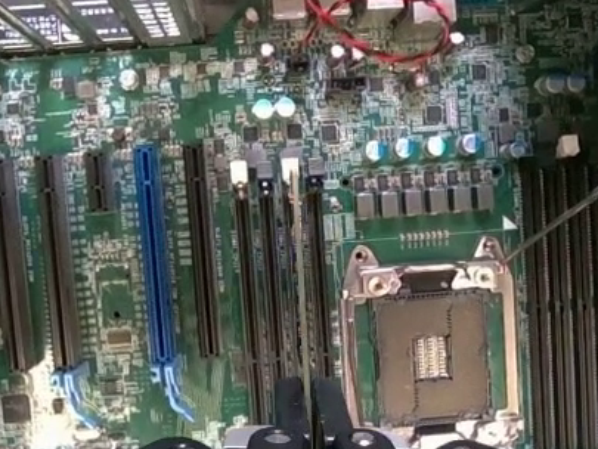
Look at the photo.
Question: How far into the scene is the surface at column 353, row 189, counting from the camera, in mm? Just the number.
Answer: 256

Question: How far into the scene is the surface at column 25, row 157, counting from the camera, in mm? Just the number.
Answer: 242

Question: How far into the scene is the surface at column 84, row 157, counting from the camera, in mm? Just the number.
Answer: 236

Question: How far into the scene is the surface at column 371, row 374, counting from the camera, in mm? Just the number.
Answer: 258

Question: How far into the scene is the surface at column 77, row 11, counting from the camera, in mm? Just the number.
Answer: 197

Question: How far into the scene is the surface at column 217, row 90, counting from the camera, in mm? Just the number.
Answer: 249

